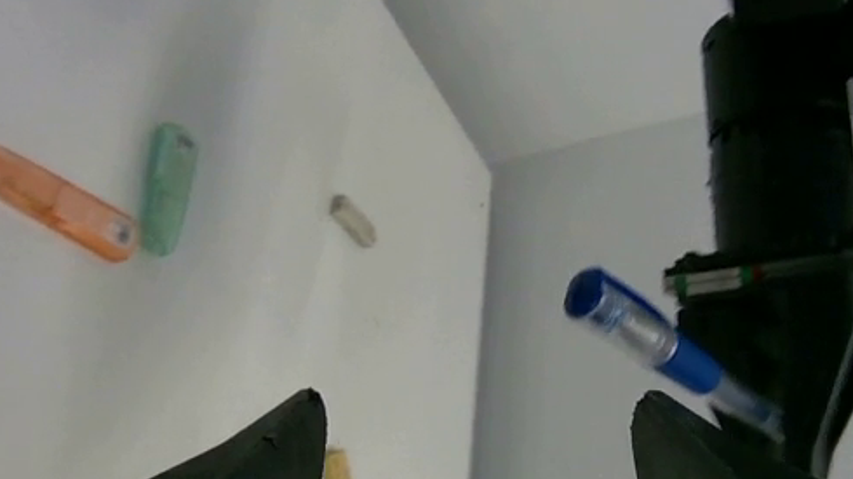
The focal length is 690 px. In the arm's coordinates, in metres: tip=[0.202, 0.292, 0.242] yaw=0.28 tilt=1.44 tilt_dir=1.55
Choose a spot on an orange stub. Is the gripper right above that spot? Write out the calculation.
Orange stub: at (13, 178)
Going straight down, the gripper lands: left of the picture
Gap right in the picture ≈ 0.028 m
Gap up in the picture ≈ 0.146 m
Picture right, in the arm's axes = (cos(yaw), sin(yaw)) = (cos(0.28), sin(0.28)) = (0.961, 0.276)
Picture up, in the arm's axes = (-sin(yaw), cos(yaw)) = (-0.276, 0.961)
Move = gap right × picture right + gap up × picture up = 0.028 × (0.961, 0.276) + 0.146 × (-0.276, 0.961) = (-0.013, 0.148) m
Target = tip + move = (0.202, 0.292) + (-0.013, 0.148) = (0.189, 0.440) m
Distance to move = √((-0.013)² + 0.148²) = 0.149 m
Lined up (within 0.02 m)? 0.149 ≥ 0.02, so no
